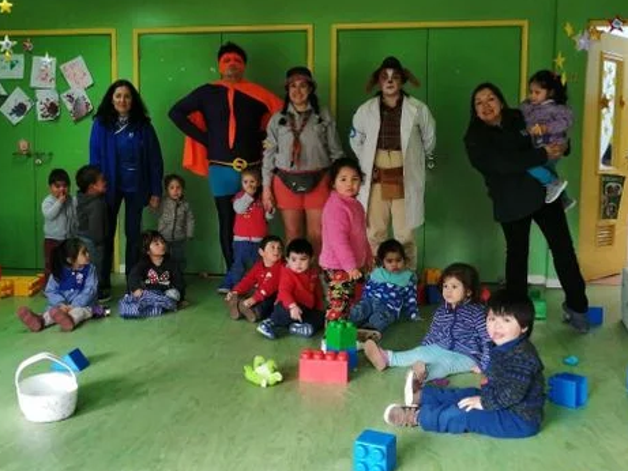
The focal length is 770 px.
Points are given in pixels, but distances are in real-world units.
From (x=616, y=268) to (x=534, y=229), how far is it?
910mm

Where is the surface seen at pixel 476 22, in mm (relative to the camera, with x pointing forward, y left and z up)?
(5977, -1253, 1649)

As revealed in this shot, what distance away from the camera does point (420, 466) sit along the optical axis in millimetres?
2767

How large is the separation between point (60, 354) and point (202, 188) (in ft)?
8.37

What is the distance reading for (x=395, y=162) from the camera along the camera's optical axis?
5292mm

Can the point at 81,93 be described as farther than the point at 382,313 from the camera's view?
Yes

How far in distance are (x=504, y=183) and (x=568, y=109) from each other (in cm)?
59

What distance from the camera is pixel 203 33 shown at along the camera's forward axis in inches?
246

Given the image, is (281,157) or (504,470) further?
(281,157)

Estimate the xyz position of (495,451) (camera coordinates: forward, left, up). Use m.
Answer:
(2.91, -0.67, -0.80)

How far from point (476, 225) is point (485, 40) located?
144 centimetres

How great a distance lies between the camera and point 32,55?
6.48m

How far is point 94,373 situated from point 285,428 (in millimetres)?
1172

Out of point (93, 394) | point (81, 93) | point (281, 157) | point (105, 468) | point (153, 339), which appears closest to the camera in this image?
point (105, 468)

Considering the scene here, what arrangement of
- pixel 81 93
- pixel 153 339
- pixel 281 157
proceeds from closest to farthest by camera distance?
pixel 153 339, pixel 281 157, pixel 81 93

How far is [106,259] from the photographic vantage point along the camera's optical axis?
221 inches

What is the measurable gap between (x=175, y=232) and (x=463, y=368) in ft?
8.99

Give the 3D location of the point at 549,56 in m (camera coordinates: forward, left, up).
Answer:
(5.95, -1.81, 1.37)

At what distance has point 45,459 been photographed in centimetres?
279

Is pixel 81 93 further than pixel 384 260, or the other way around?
pixel 81 93

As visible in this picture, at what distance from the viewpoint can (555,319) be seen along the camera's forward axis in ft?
16.5

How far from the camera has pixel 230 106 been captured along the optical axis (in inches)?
218

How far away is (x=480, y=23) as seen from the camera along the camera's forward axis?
19.6 feet
